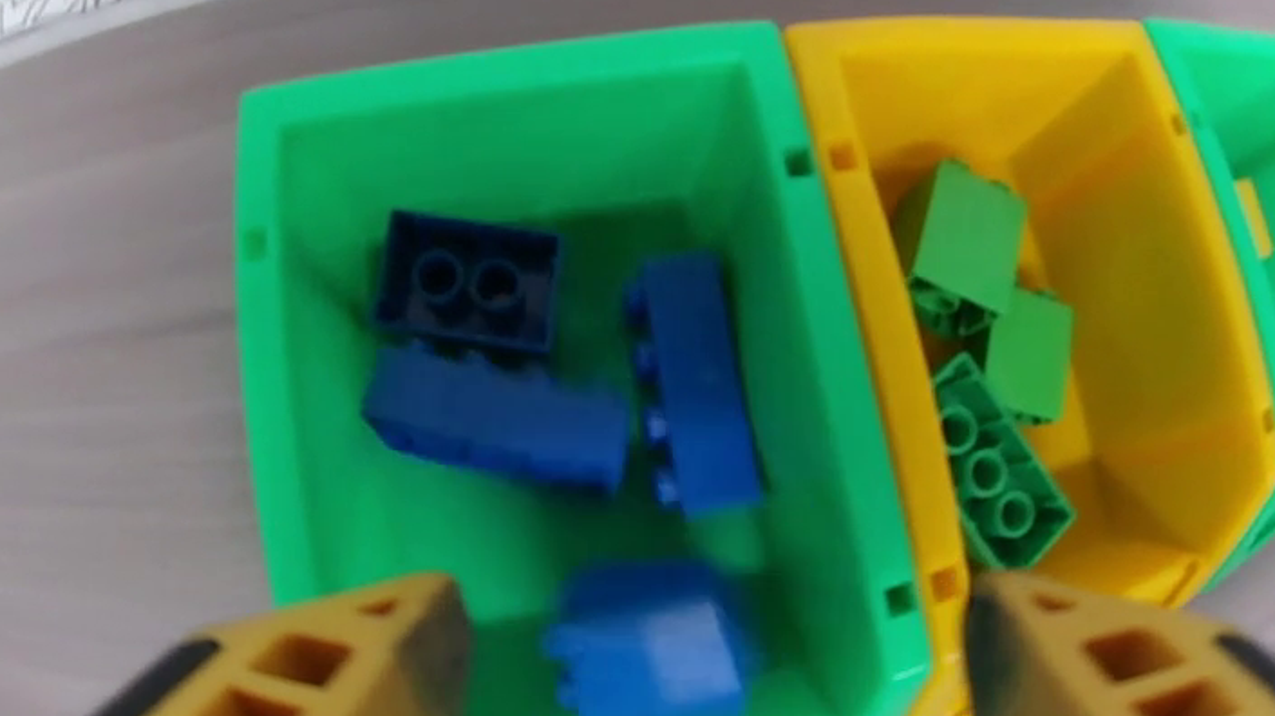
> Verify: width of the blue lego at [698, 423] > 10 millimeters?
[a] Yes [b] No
a
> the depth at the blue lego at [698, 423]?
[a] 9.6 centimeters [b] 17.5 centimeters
b
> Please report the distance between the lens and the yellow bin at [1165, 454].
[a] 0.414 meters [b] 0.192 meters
b
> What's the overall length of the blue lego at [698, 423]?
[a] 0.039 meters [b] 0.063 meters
b
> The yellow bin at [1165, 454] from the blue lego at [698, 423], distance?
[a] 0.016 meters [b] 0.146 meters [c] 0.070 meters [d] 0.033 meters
b
